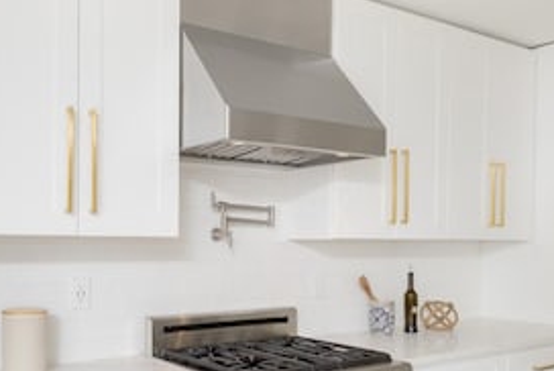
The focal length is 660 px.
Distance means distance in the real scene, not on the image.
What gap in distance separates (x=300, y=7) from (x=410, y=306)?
5.12 feet

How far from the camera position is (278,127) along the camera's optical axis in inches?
86.6

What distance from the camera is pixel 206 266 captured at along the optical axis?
104 inches

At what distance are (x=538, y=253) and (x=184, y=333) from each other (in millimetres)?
2060

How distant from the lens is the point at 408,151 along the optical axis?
3024 millimetres

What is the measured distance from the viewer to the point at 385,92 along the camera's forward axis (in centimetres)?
295

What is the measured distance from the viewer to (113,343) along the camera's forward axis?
233cm

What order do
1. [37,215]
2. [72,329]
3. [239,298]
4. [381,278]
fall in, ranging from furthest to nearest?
[381,278] > [239,298] > [72,329] > [37,215]

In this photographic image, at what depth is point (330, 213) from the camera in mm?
2787

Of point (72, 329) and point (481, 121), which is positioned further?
point (481, 121)

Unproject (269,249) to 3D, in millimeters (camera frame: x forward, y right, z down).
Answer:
(2882, -37, 285)

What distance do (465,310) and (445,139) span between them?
43.2 inches

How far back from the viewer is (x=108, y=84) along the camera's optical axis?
2.08 meters

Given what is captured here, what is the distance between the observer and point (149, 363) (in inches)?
88.6

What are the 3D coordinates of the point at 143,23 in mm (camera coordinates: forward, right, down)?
(2185, -442, -524)

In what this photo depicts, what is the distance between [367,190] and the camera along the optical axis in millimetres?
2881

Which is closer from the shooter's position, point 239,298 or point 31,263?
point 31,263

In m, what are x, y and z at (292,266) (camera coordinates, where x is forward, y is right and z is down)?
(2.97, 0.06, 0.37)

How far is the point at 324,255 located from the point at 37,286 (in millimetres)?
1398

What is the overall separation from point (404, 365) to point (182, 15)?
148cm

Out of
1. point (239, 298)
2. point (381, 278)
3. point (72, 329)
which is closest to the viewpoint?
point (72, 329)

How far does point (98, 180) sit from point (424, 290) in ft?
6.92
